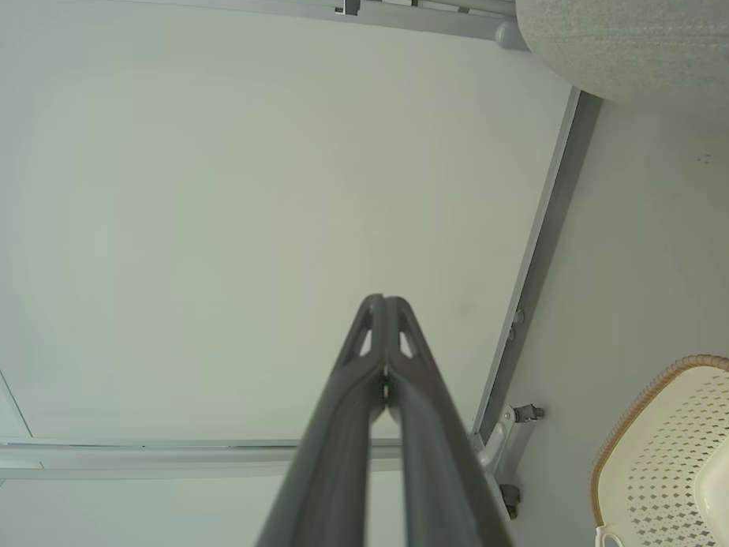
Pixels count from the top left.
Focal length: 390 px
Find out if the spot at column 247, row 184 is farther than 40 centimeters from the camera
Answer in JSON.
=> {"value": true}
what is distance of the spot at column 644, row 117 to the camera
Answer in cm. Answer in JSON.
=> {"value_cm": 60}
I need the actual distance from the spot at column 226, row 220 to the spot at column 644, row 117, not the on-screen one. Answer in cm. Answer in JSON.
=> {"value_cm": 74}
I want to know how far the spot at column 302, row 33 is from the camera. Answer in cm. Answer in JSON.
=> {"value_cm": 61}
What's nearer the camera in this picture, the spot at column 226, row 220 or the spot at column 512, row 360? Answer in JSON.
=> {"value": "spot at column 226, row 220"}
the depth at the spot at column 194, row 440? Answer in cm. Answer in JSON.
=> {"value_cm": 101}
Checking: how far is the spot at column 593, row 418 from my camera right now? Answer in cm. Answer in JSON.
=> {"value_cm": 70}
Between the spot at column 247, row 184 and the spot at column 194, row 440, how far is it? Answer in cm. Answer in JSON.
=> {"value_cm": 71}
